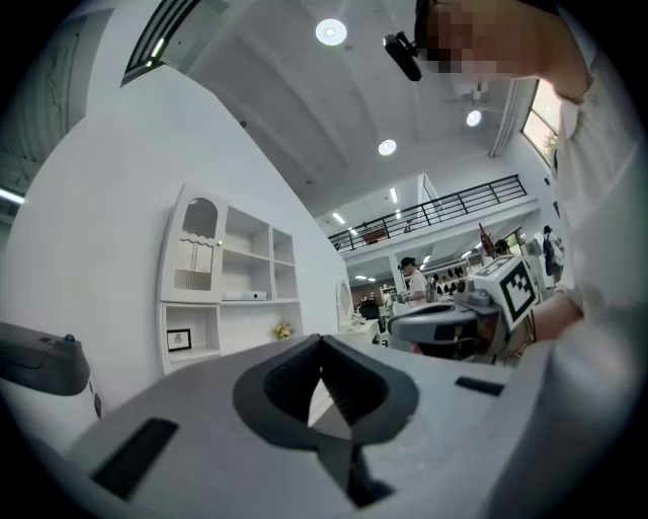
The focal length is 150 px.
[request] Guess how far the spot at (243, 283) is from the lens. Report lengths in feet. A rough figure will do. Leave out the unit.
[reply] 4
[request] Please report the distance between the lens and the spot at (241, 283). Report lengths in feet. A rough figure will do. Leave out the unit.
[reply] 4
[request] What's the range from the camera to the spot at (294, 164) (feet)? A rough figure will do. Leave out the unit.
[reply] 16
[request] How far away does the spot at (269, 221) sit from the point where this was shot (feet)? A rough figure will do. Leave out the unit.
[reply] 5
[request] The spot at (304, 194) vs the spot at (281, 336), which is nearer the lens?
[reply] spot at (281, 336)
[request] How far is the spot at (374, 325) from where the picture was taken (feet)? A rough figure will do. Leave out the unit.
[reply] 8
